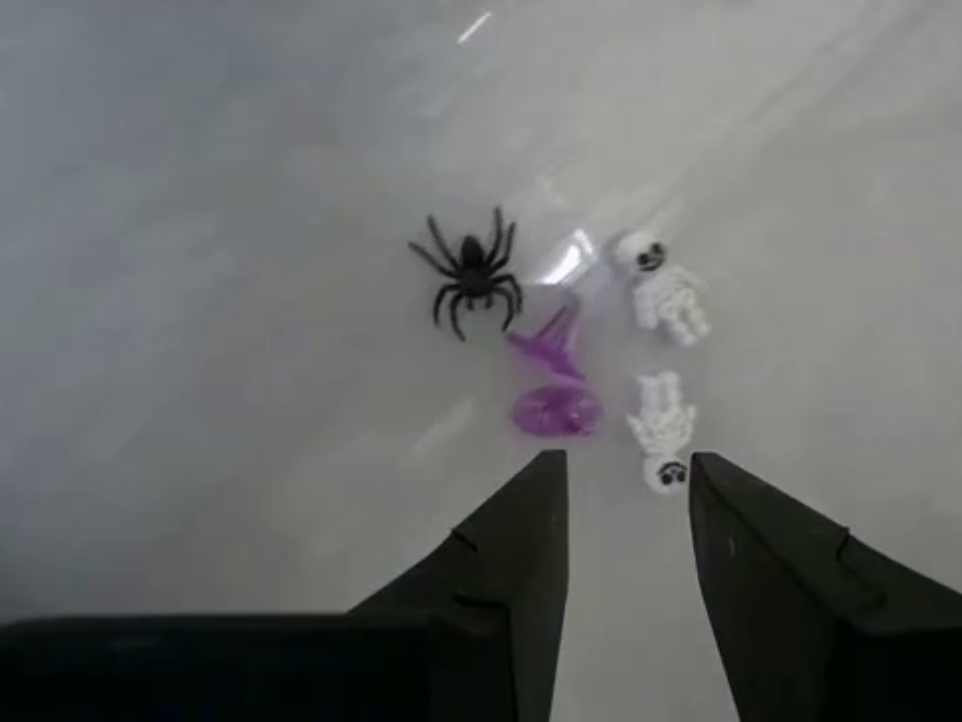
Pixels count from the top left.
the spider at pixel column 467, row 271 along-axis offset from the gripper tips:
7.0 centimetres
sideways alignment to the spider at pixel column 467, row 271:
left by 3.7 centimetres
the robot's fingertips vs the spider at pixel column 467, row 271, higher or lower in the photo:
lower
